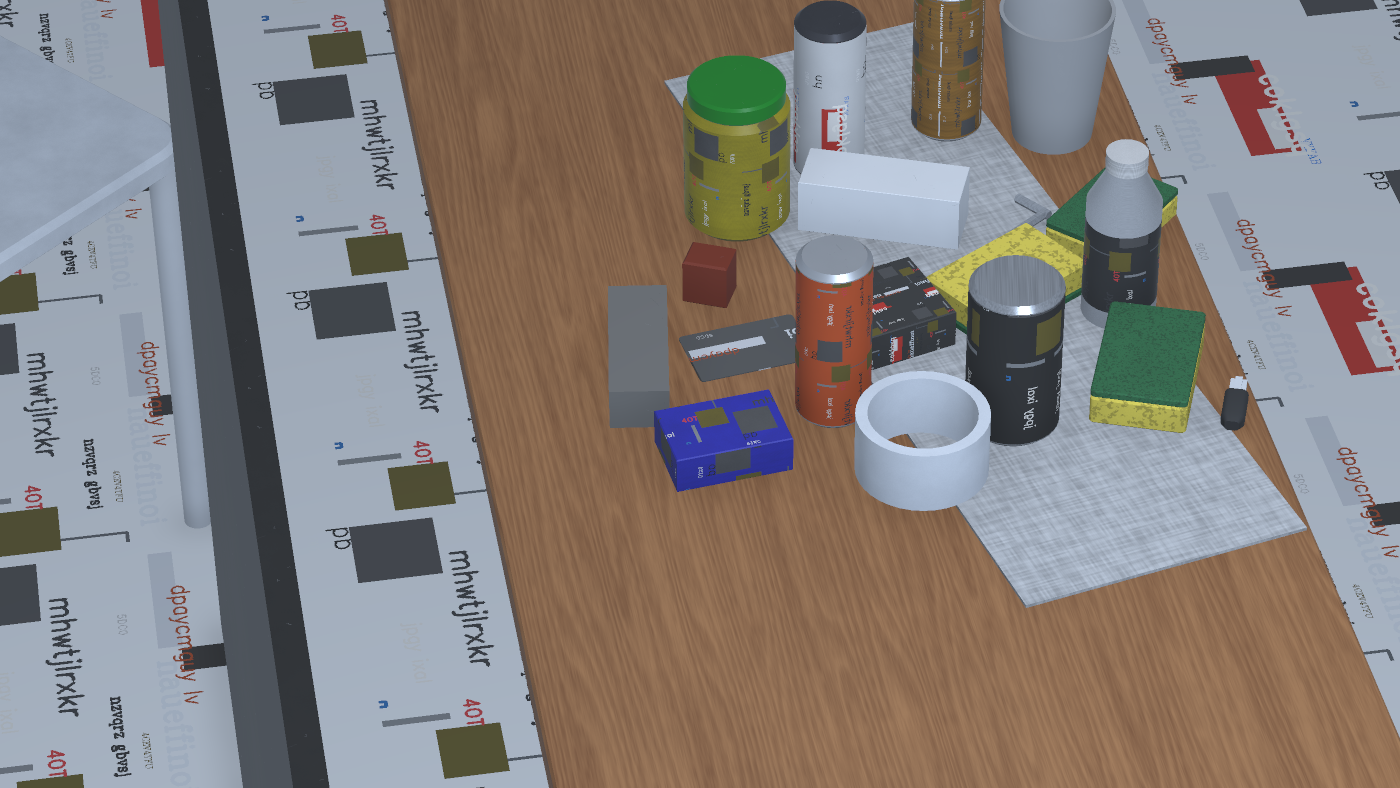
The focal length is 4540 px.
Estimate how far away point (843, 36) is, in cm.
330.1
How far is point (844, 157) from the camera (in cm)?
333.5
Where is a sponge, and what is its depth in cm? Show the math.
Position in the image: (1147, 367)
Endpoints: (1097, 360), (1197, 373)
Apparent size = √((1197 - 1097)² + (373 - 360)²) = 101 px
Physical size ≈ 7.0 cm
Distance = focal length × physical size / apparent size = 4540 × 7.0 / 101 = 314.7 cm
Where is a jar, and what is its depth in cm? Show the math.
Position in the image: (736, 148)
Endpoints: (736, 55), (736, 241)
Apparent size = 241 - 55 = 186 px
Physical size ≈ 13.6 cm
Distance = focal length × physical size / apparent size = 4540 × 13.6 / 186 = 332.0 cm
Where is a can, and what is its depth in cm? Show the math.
Position in the image: (1017, 345)
Endpoints: (1011, 445), (1018, 255)
Apparent size = √((1018 - 1011)² + (445 - 255)²) = 190 px
Physical size ≈ 13.3 cm
Distance = focal length × physical size / apparent size = 4540 × 13.3 / 190 = 317.8 cm
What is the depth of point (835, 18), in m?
3.316
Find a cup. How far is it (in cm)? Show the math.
Position in the image: (1055, 69)
Endpoints: (1006, 77), (1102, 77)
Apparent size = 1102 - 1006 = 96 px
Physical size ≈ 7.1 cm
Distance = focal length × physical size / apparent size = 4540 × 7.1 / 96 = 335.8 cm
